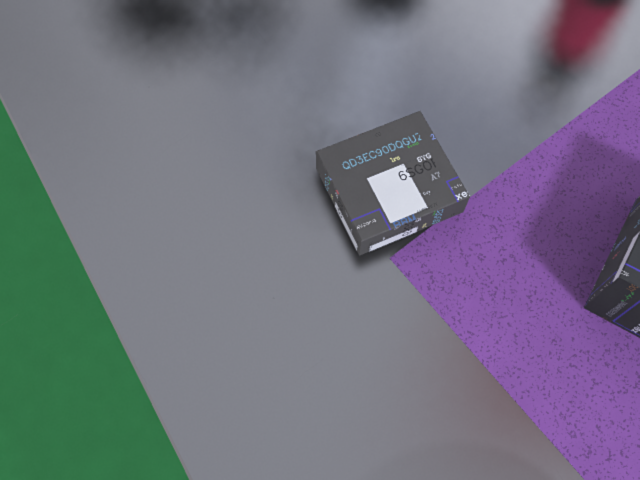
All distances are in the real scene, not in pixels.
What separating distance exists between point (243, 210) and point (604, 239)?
257mm

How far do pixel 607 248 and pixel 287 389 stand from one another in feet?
0.801

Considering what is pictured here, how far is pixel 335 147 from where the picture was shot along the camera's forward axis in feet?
1.690

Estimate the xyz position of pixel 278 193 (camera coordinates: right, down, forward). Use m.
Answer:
(-0.030, -0.034, 0.532)

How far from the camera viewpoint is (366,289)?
50.4 centimetres

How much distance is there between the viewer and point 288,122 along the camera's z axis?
21.84 inches

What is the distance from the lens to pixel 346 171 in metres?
0.508

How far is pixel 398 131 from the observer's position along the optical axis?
1.707 feet

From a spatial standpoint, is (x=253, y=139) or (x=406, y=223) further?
(x=253, y=139)

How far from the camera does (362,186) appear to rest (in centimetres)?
50.4

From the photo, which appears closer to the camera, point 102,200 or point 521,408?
point 521,408

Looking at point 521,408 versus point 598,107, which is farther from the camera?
point 598,107

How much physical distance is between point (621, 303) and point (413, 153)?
0.168 m

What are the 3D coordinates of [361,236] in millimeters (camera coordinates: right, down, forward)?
(28, -2, 489)

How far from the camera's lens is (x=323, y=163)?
51.0cm

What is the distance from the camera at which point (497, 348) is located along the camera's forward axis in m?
0.488

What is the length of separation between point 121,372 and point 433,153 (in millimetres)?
842
